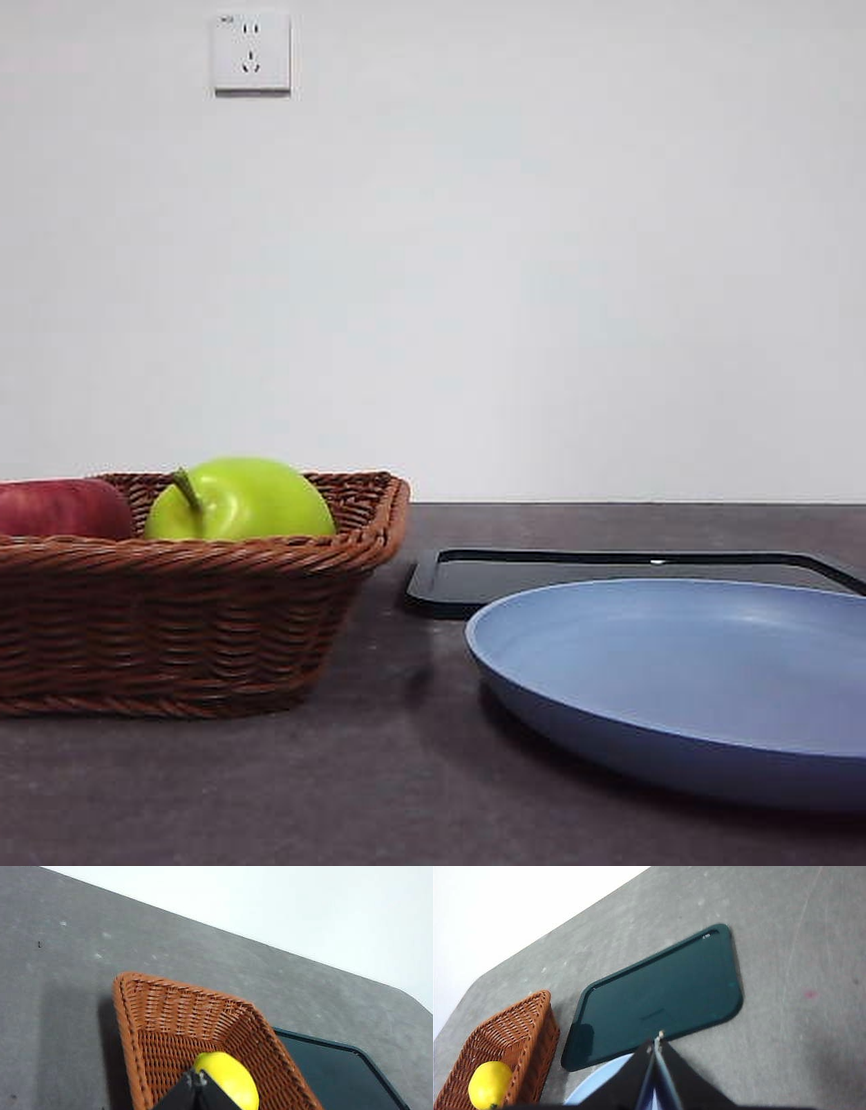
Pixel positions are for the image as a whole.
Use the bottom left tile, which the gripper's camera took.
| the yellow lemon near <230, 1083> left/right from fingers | right by 0.031 m |
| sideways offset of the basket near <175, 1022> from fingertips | left by 0.025 m |
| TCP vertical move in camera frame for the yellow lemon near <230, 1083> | down |
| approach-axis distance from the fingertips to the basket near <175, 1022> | 0.293 m |
